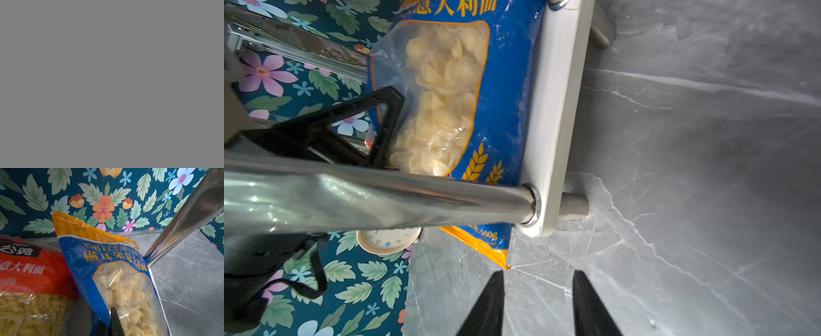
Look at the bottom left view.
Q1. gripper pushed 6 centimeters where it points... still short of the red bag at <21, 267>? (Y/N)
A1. N

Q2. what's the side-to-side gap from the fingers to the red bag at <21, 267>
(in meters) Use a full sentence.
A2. Laterally, the red bag at <21, 267> lies away from the gripper tips by 0.104 meters left.

